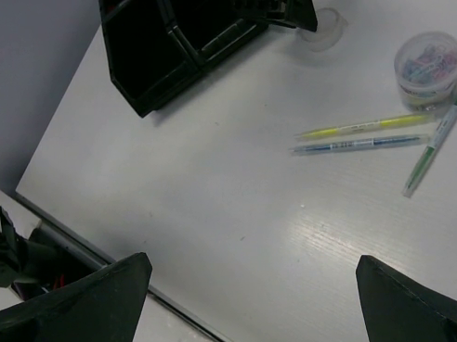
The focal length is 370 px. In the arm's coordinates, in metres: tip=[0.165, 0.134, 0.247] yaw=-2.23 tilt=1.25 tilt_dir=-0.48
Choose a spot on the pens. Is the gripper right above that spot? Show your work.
Pens: pixel (440, 133)
Spot straight below the gripper: (379, 308)
Gap right in the picture ≈ 0.077 m
Gap up in the picture ≈ 0.163 m
Picture right, in the arm's axes = (cos(yaw), sin(yaw)) = (cos(-2.23), sin(-2.23)) = (-0.612, -0.790)
Picture up, in the arm's axes = (-sin(yaw), cos(yaw)) = (0.790, -0.612)
Move = gap right · picture right + gap up · picture up = 0.077 · (-0.612, -0.790) + 0.163 · (0.790, -0.612) = (0.082, -0.161) m
Target = tip + move = (0.165, 0.134) + (0.082, -0.161) = (0.247, -0.027) m
Length of the move = √(0.082² + (-0.161)²) = 0.181 m
Lined up (within 0.02 m)? 0.181 ≥ 0.02, so no
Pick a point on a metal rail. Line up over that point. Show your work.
Metal rail: pixel (193, 321)
Spot straight below the gripper: (379, 308)
Gap right in the picture ≈ -0.220 m
Gap up in the picture ≈ -0.006 m
Picture right, in the arm's axes = (cos(yaw), sin(yaw)) = (cos(-2.23), sin(-2.23)) = (-0.612, -0.790)
Picture up, in the arm's axes = (-sin(yaw), cos(yaw)) = (0.790, -0.612)
Move = gap right · picture right + gap up · picture up = -0.220 · (-0.612, -0.790) + (-0.006) · (0.790, -0.612) = (0.130, 0.177) m
Target = tip + move = (0.165, 0.134) + (0.130, 0.177) = (0.295, 0.311) m
Length of the move = √(0.130² + 0.177²) = 0.220 m
Lined up already (within 0.02 m)? 0.220 ≥ 0.02, so no
